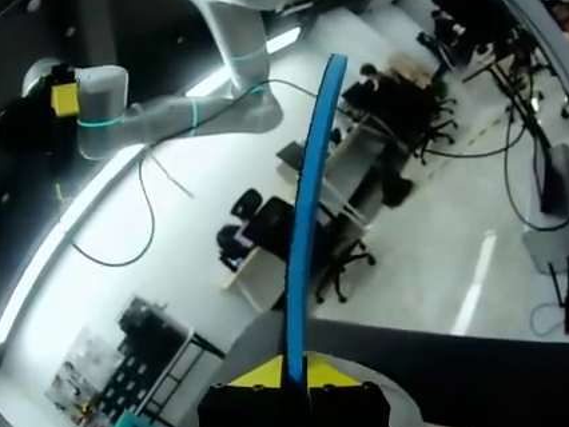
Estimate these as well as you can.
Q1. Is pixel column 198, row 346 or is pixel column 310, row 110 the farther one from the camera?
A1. pixel column 310, row 110

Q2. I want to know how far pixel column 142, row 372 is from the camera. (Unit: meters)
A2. 2.09

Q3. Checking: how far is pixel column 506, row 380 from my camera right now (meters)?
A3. 0.11

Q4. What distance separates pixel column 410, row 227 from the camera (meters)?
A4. 2.03

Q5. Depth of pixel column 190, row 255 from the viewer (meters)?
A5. 2.94

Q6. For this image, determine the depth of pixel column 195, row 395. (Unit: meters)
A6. 2.54

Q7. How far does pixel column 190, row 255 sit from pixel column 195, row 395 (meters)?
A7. 1.59

